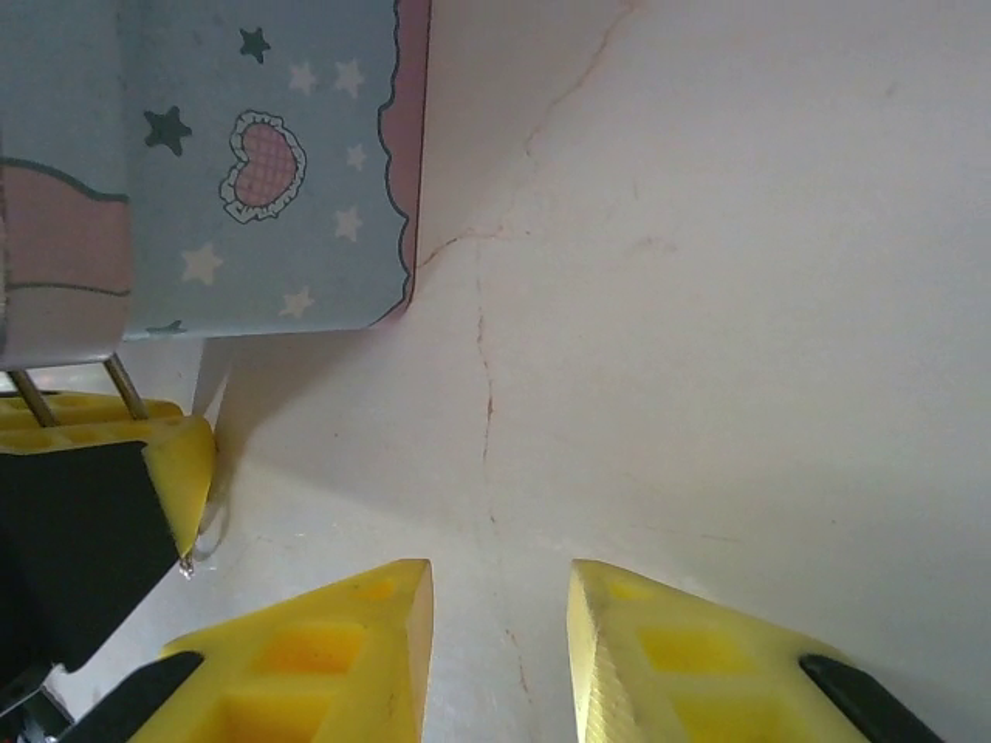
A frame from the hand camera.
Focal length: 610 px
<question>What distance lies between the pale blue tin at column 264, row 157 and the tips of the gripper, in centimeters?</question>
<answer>~8.0 centimeters</answer>
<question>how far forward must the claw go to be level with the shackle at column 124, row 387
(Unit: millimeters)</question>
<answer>~88 millimeters</answer>
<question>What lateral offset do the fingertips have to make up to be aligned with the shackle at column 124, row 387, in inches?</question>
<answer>Left 4.4 inches</answer>
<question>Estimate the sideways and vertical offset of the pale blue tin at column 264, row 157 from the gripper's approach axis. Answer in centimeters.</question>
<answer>Left 3.9 centimeters and up 5.9 centimeters</answer>
